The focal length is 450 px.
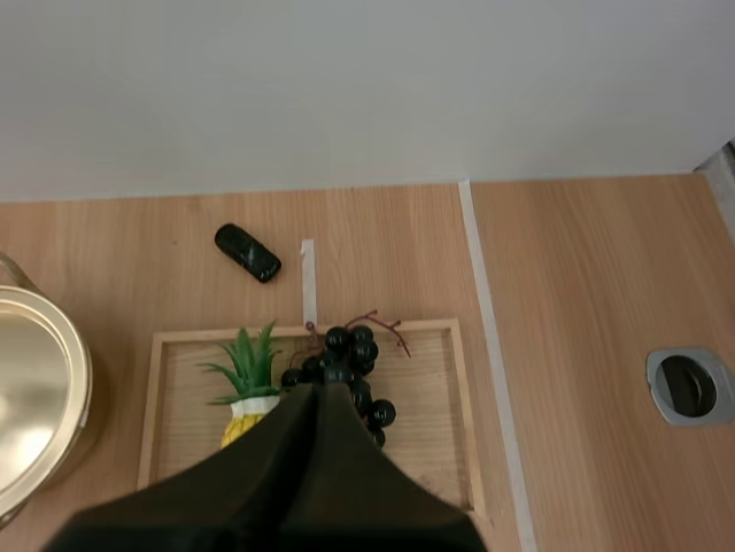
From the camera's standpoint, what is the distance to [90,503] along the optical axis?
35.1 cm

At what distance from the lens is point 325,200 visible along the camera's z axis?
0.453 meters

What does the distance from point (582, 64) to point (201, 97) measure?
284mm

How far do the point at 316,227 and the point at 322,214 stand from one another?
0.050 ft

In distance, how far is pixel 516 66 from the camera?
32.4 cm

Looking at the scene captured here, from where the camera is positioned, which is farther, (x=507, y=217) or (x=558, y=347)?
(x=507, y=217)

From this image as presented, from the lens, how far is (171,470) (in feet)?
1.155

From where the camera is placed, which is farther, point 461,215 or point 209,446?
point 461,215

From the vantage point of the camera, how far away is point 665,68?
33.7cm

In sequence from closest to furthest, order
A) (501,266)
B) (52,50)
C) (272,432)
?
(272,432) → (52,50) → (501,266)

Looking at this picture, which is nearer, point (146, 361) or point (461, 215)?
point (146, 361)

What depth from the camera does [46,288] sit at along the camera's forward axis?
40.9 centimetres

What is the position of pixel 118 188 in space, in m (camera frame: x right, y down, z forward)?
(-0.247, -0.091, 0.434)

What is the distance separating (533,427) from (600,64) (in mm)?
294

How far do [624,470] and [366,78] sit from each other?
380 mm

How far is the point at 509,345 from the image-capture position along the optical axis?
0.407m

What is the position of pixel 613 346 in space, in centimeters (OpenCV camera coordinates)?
(22.6, 6.1, 41.0)

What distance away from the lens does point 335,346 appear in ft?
1.155

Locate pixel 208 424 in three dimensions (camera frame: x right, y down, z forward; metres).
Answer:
(-0.134, 0.119, 0.366)

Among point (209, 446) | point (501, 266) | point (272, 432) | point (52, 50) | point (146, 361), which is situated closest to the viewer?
point (272, 432)

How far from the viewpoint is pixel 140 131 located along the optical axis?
0.360m

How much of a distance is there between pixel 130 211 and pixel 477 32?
14.04 inches

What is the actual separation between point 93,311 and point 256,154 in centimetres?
20.7
